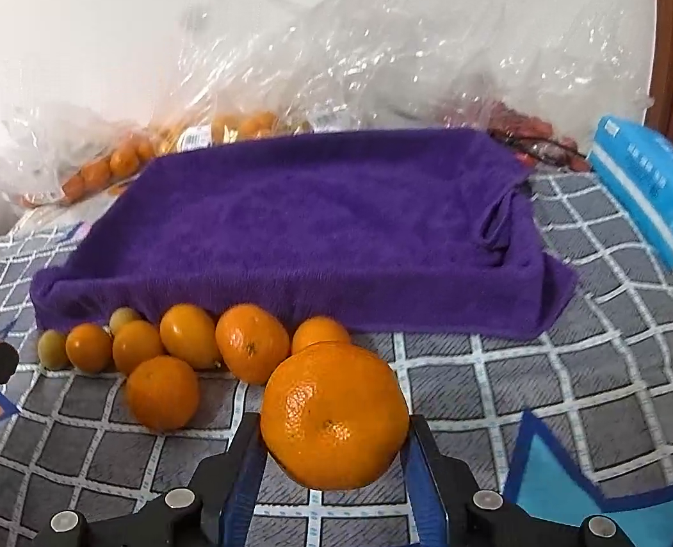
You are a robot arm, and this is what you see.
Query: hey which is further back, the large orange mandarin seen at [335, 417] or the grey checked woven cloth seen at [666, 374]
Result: The grey checked woven cloth.
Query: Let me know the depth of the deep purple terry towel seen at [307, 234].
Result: 29.2 cm.
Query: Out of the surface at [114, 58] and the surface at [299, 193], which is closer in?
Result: The surface at [299, 193].
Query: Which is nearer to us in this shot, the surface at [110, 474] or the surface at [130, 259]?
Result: The surface at [110, 474].
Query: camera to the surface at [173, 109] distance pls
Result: 44.2 cm.
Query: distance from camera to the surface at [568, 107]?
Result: 37.4 cm.
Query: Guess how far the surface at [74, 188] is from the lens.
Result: 42.2 cm.
